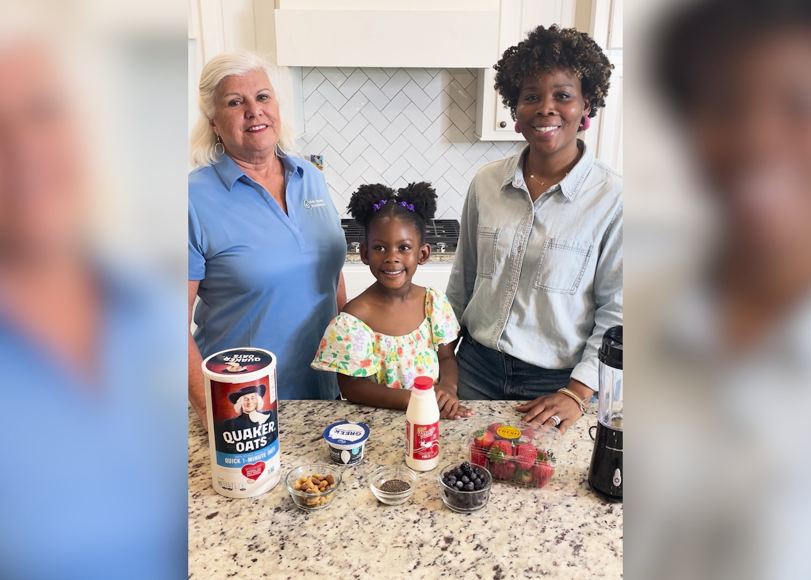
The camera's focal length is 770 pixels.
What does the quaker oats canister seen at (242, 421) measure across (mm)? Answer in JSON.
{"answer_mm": 119}

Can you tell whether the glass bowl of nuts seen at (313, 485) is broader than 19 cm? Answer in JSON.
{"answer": false}

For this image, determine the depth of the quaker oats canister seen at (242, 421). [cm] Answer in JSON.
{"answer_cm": 132.6}

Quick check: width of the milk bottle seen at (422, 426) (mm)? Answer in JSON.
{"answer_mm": 63}

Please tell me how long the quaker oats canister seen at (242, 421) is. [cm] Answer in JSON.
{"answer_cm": 25.8}

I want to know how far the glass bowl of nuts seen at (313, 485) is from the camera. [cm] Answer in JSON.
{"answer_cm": 136.6}

